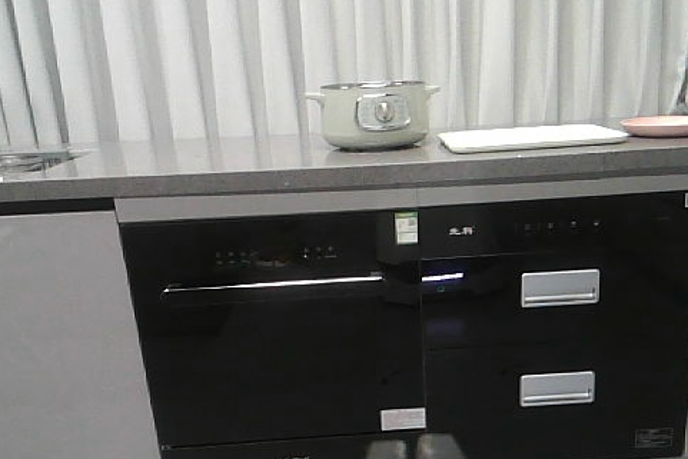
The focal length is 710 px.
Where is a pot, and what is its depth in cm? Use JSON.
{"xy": [366, 115], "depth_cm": 148.9}
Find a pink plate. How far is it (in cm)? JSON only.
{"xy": [645, 126], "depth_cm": 152.0}
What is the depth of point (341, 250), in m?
1.430
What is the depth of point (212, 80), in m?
1.914
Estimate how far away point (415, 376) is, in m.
1.536
